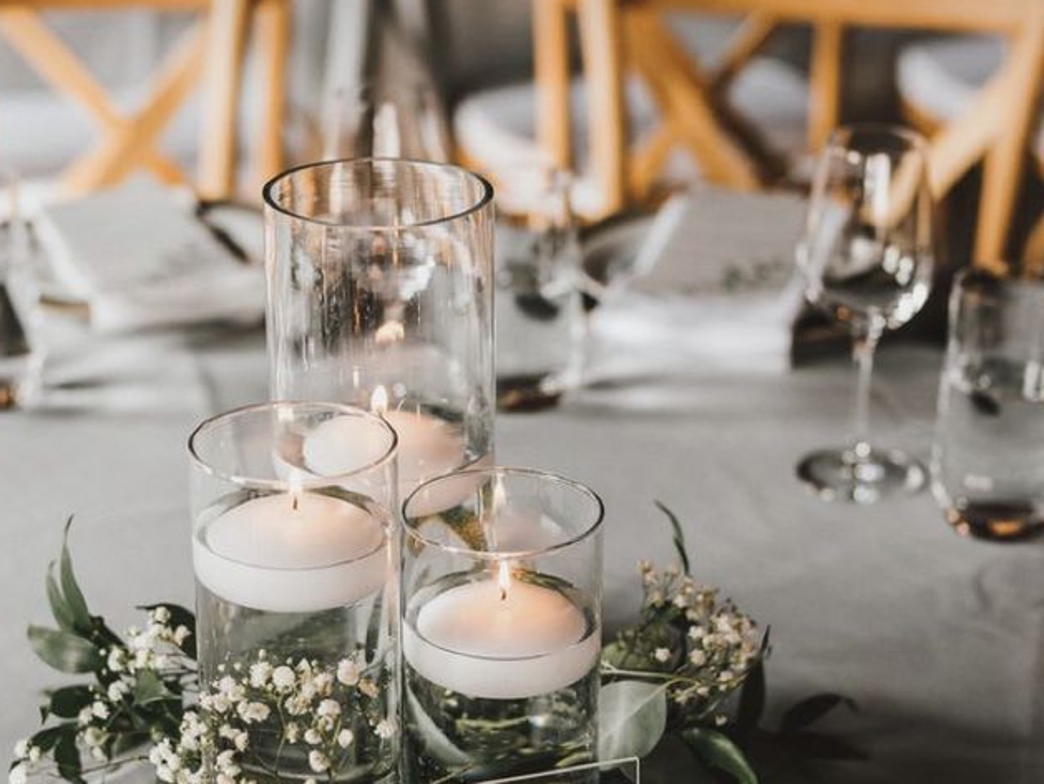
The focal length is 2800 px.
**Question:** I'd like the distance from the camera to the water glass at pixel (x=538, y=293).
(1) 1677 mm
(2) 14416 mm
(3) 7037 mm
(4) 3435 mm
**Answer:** (1) 1677 mm

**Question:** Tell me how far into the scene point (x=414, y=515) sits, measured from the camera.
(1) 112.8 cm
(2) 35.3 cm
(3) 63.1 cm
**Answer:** (1) 112.8 cm

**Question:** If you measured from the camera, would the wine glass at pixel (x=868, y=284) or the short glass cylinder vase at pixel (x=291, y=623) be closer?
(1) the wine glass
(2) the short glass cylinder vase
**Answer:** (2) the short glass cylinder vase

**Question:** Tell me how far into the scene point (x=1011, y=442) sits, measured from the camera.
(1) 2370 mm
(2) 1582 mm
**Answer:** (2) 1582 mm

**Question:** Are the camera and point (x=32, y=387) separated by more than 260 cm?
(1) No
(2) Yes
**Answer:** (1) No

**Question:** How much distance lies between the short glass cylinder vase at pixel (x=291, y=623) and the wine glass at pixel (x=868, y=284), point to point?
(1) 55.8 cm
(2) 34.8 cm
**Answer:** (1) 55.8 cm

